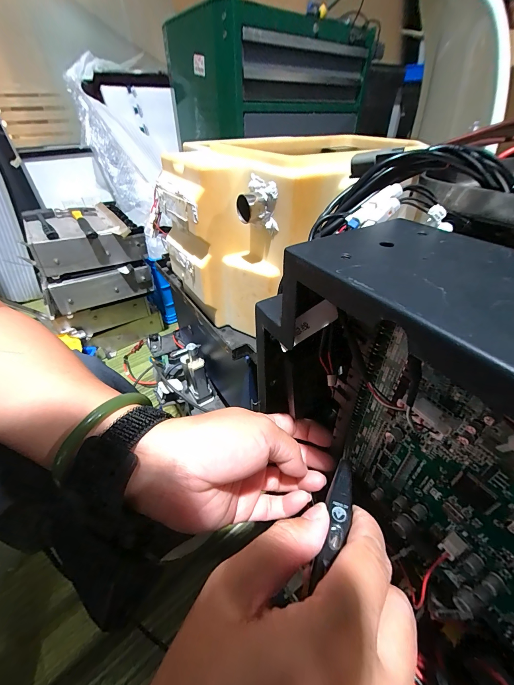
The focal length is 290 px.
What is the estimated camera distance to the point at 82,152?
1.314m

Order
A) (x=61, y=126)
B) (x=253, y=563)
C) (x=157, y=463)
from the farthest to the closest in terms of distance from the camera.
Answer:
(x=61, y=126) → (x=157, y=463) → (x=253, y=563)

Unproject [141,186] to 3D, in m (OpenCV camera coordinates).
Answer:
(-0.558, -0.747, 1.369)

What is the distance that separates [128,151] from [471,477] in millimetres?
1695

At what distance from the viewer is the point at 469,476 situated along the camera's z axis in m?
0.126

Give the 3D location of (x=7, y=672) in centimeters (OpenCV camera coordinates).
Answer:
(-37.2, 49.1, 42.7)

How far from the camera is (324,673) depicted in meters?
0.078

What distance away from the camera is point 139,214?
3.676 ft

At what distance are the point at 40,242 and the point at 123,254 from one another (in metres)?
0.185

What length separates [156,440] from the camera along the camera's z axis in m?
0.153

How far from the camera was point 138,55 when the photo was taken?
1.303 m

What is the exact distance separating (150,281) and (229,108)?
698 mm

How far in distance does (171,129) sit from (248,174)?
1336mm

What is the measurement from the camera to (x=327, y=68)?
1160 millimetres

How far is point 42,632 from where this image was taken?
1.504 feet

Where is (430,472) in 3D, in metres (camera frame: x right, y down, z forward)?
(0.087, 0.066, 0.145)

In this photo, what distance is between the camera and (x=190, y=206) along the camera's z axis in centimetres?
33.4

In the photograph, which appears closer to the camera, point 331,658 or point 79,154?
point 331,658

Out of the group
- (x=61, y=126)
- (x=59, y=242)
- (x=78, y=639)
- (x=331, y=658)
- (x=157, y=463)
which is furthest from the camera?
(x=61, y=126)

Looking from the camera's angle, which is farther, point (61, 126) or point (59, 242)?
point (61, 126)

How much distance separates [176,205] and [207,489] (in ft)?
1.125

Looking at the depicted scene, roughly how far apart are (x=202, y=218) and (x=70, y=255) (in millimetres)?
569

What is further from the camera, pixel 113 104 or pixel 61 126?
pixel 61 126
